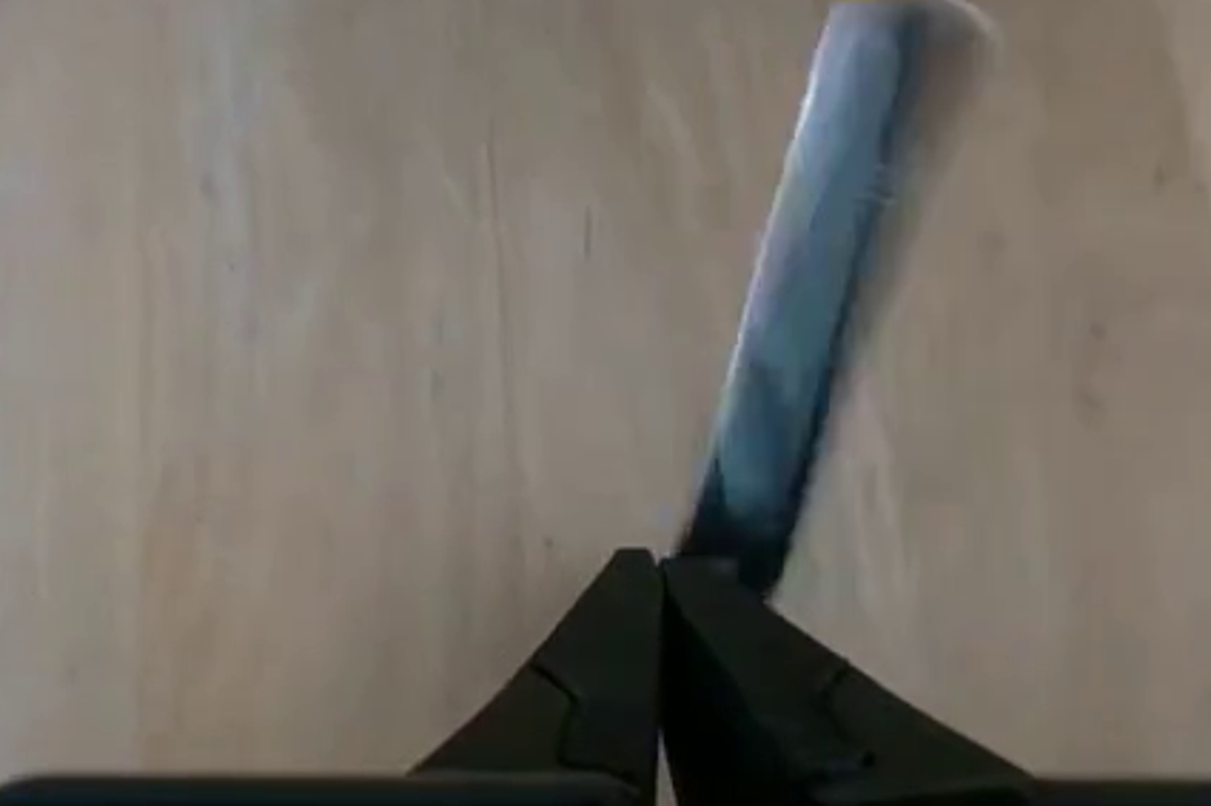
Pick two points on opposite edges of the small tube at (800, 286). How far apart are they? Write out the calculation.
Physical size ≈ 1.3 cm
Edges: (754, 273), (855, 302)
Size in pixels = √((855 − 754)² + (302 − 273)²) = 105 px
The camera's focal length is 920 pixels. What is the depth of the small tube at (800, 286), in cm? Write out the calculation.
Depth = focal length × physical size ÷ size in pixels = 920 × 1.3 ÷ 105 = 11.4 cm
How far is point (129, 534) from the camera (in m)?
0.114
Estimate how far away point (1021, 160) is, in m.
0.123
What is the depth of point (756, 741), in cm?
6.7
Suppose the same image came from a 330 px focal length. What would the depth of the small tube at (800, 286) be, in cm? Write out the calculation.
Depth = focal length × physical size ÷ size in pixels = 330 × 1.3 ÷ 105 = 4.1 cm
